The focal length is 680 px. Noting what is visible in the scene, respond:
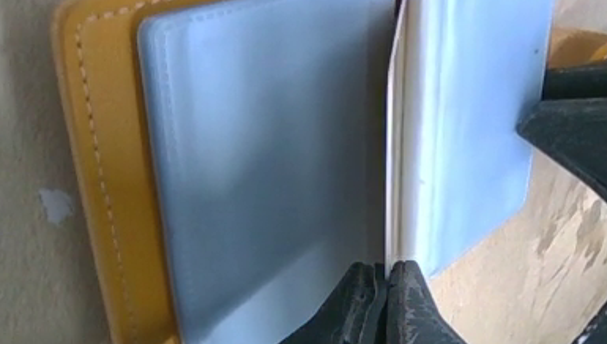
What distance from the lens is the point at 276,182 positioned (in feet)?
0.49

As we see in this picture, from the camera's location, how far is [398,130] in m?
0.17

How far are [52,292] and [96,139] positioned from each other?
32 mm

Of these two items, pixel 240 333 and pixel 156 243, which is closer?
pixel 156 243

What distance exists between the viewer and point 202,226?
137 millimetres

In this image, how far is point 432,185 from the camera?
0.18 meters

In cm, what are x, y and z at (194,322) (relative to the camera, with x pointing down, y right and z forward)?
(3.1, -2.1, 14.5)

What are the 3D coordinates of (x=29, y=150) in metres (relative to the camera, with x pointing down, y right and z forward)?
(-0.004, -0.043, 0.118)

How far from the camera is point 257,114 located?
137 millimetres

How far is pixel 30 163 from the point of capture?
119 mm

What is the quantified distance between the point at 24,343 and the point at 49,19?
0.06 m

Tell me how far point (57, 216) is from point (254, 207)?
38mm

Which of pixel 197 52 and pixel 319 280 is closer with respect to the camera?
pixel 197 52

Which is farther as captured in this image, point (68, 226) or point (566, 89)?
point (566, 89)

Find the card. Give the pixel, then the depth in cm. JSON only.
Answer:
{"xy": [394, 133], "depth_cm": 17.0}

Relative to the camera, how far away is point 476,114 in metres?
0.18

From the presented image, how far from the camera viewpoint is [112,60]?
0.376ft
